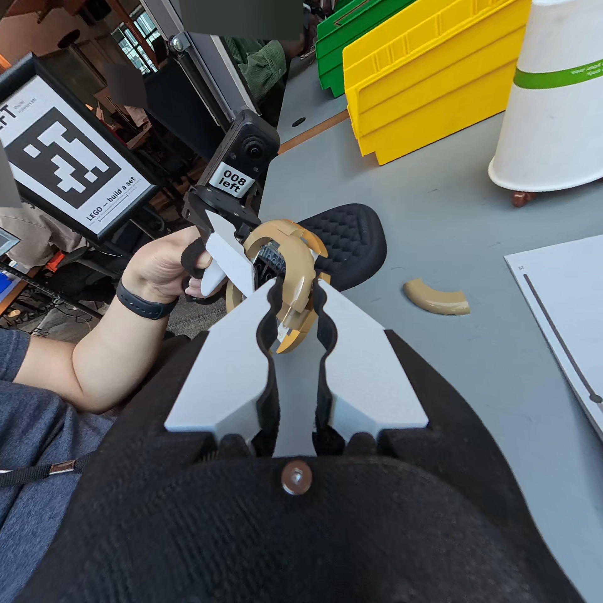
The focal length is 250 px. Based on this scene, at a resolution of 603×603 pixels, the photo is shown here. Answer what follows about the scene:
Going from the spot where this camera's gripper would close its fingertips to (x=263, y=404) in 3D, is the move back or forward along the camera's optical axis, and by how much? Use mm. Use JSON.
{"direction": "back", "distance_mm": 83}

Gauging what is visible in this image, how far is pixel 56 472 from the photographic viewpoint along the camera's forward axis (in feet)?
0.700

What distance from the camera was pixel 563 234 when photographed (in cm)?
19.6

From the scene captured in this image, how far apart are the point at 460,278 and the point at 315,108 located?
579 millimetres

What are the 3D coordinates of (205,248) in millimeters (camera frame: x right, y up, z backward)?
(-82, 46, -217)

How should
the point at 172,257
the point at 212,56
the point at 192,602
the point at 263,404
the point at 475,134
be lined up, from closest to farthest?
the point at 192,602 < the point at 263,404 < the point at 172,257 < the point at 475,134 < the point at 212,56

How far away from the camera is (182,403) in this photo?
0.226 ft

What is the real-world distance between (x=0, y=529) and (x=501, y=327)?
1.325 ft

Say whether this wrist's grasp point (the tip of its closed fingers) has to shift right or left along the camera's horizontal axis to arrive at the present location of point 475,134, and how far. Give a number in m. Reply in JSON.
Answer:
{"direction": "right", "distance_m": 0.211}

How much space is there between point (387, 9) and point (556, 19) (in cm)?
46.6

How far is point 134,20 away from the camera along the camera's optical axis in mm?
4452

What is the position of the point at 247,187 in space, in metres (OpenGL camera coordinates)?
(-0.060, 0.126, -0.280)

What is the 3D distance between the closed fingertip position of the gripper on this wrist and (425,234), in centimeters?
17.2

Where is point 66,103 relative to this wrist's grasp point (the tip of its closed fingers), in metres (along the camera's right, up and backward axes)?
(-0.507, 0.414, -0.393)

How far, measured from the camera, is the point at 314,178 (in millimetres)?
428

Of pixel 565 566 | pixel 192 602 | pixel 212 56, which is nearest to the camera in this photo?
pixel 192 602

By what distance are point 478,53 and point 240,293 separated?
33.9cm

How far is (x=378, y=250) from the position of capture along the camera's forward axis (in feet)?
0.838

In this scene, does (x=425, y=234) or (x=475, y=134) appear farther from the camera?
(x=475, y=134)

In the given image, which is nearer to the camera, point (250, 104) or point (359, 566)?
point (359, 566)

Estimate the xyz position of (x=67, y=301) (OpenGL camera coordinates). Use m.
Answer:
(-1.162, 0.001, -1.256)

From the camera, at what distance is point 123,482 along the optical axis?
5.3 centimetres

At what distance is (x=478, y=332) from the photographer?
0.185 m

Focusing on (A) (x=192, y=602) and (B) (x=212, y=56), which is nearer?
(A) (x=192, y=602)

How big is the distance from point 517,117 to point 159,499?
29.4 centimetres

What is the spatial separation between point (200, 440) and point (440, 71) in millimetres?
386

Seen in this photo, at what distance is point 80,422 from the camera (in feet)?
0.931
